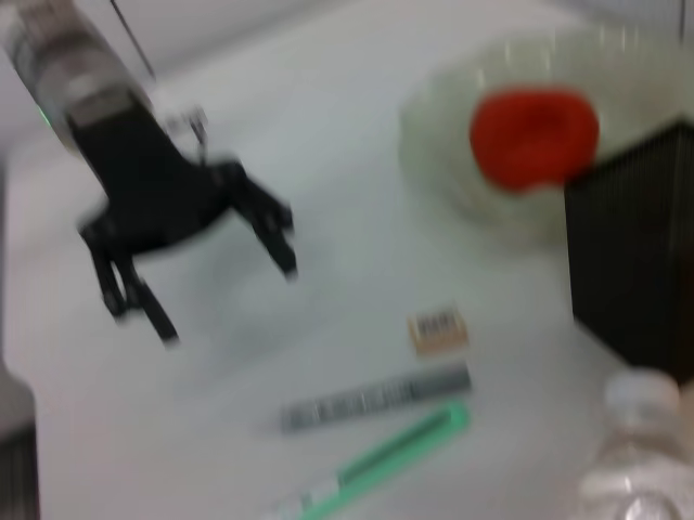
What's the range from the camera to point (245, 258) in centimeters? Tell me briefly. Somewhere near 49.2cm.
What's the range from the camera to point (646, 73) in centimeters? Tell me briefly. Somewhere near 48.0cm.
What's the range from the camera to point (274, 274) in centimeters? Tell me briefly. Somewhere near 47.1cm.
What's the range from the camera to point (269, 434) in centimeters? Tell me briefly. Somewhere near 37.6cm.
What's the range from the camera to point (652, 373) in centimeters? Tell me briefly. Somewhere near 33.0cm.
